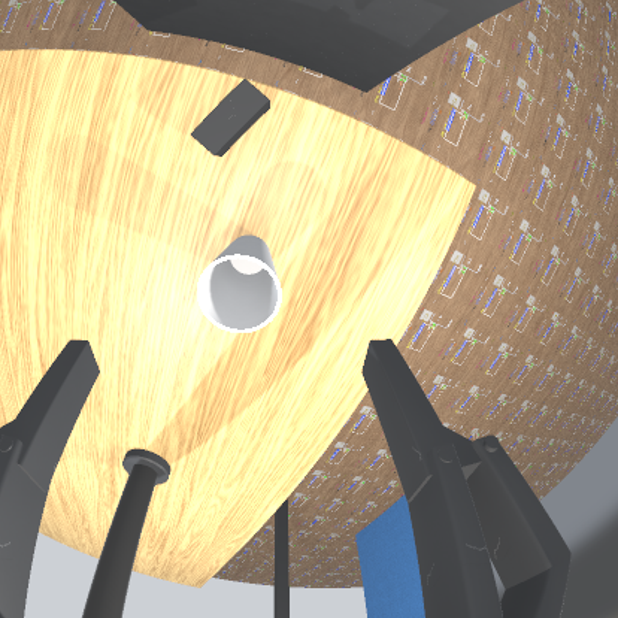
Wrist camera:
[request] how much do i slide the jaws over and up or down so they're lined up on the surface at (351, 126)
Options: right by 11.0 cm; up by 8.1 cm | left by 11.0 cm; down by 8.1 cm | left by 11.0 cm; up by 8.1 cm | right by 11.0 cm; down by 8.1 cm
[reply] right by 11.0 cm; up by 8.1 cm
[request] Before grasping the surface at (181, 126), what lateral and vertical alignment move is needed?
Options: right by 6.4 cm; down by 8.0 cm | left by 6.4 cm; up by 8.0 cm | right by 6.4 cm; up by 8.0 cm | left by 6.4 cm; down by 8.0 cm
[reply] left by 6.4 cm; up by 8.0 cm
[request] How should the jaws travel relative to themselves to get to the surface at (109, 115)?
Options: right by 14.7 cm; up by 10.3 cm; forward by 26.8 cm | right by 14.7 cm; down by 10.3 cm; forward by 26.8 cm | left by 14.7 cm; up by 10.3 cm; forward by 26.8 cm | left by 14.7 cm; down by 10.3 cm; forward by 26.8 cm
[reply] left by 14.7 cm; up by 10.3 cm; forward by 26.8 cm
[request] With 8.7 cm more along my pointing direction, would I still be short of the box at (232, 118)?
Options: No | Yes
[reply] Yes
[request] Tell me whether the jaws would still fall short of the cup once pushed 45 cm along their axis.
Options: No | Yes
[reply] No
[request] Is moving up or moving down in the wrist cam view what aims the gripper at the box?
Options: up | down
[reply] up
